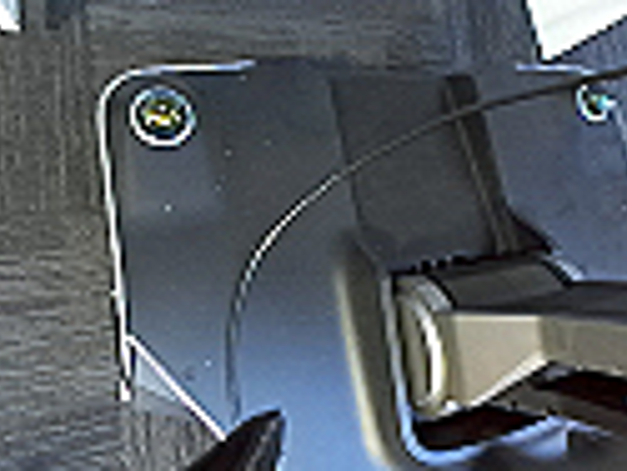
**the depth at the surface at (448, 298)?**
15.1 inches.

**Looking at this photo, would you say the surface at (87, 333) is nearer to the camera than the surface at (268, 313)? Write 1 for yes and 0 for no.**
0

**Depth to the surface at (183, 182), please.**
16.7 inches.

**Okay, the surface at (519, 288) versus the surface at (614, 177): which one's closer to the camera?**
The surface at (519, 288).

